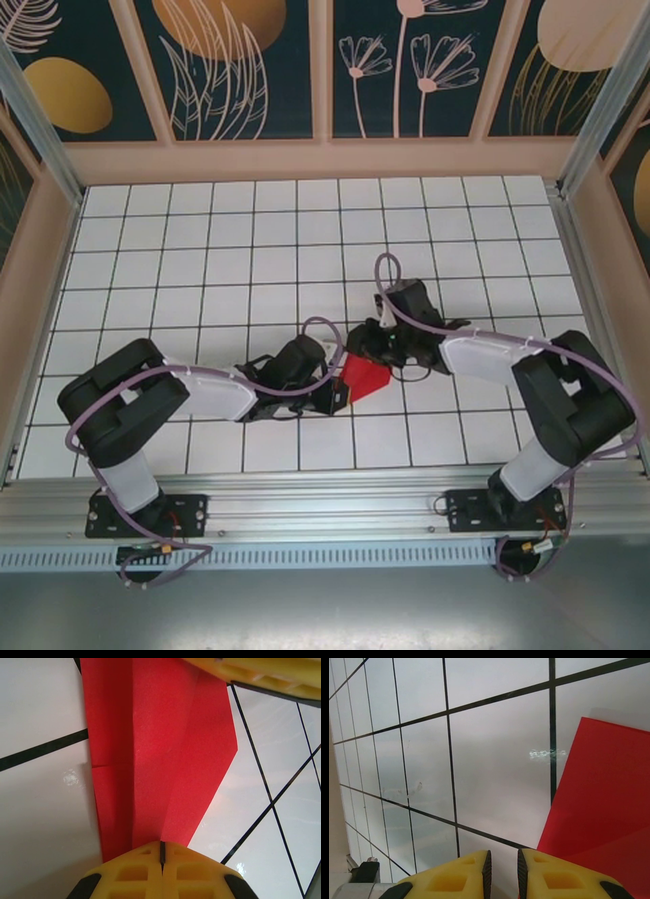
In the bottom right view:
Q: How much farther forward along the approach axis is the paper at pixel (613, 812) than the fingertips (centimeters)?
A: 1.5cm
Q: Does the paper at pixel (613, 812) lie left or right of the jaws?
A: Right
